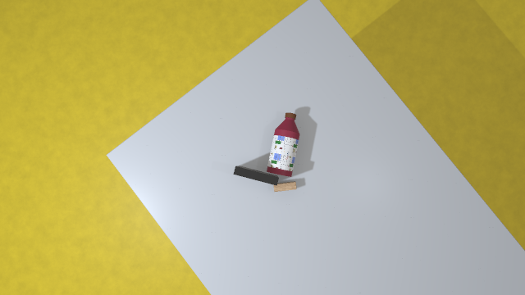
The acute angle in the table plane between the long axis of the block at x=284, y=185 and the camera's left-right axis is 7 degrees.
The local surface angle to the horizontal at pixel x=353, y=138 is 0 degrees.
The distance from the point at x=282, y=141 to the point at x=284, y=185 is 125 mm.
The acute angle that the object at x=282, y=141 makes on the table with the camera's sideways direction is 78 degrees.
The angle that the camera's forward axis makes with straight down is 3 degrees.
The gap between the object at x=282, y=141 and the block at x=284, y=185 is 16 mm.
